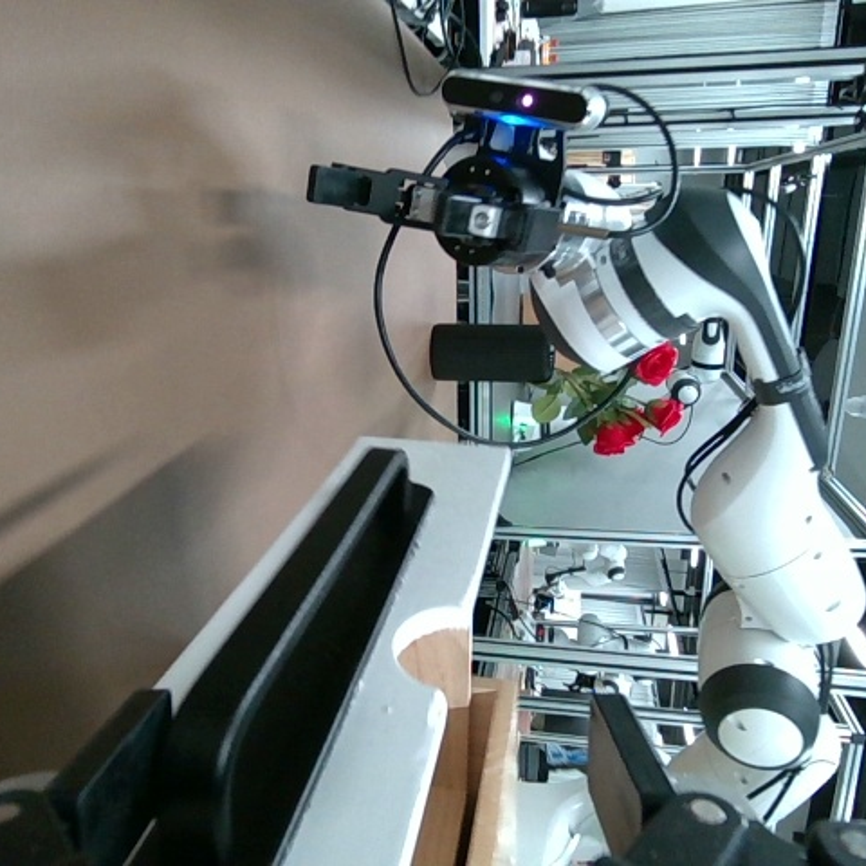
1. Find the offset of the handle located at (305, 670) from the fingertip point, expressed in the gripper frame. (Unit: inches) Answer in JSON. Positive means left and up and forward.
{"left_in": 0.8, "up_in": 0.2, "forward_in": 0.4}
